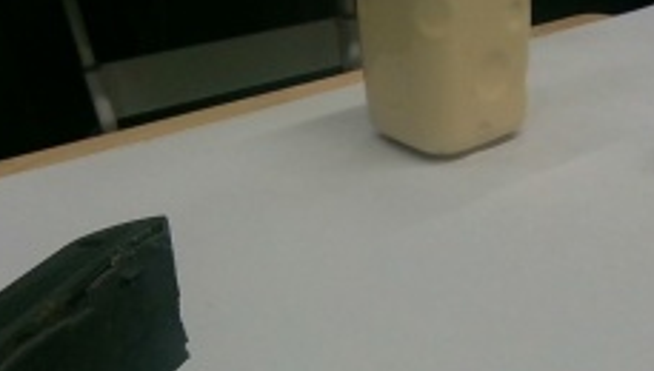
### In terms of distance to the camera, which is greater: pixel (12,107) or pixel (358,295)?
pixel (12,107)

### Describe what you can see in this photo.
A pale cream container with rounded corners and dimples stands on a white surface with a light brown edge. A dark green piece with a rough edge pokes in at the lower left. The background behind the surface is mostly dark.

### Identify the one closer to the camera: pixel (207,35) or pixel (372,312).
pixel (372,312)

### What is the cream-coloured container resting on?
The cream-coloured container is standing on a white surface.

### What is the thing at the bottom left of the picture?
A dark green, rough-edged piece, possibly a gripper finger

### what's the gap in depth from pixel (389,318) to pixel (344,192)
A rough figure will do.
11 cm

### What distance separates the point @ (444,47) from the camera? A rough figure will do.
34 cm

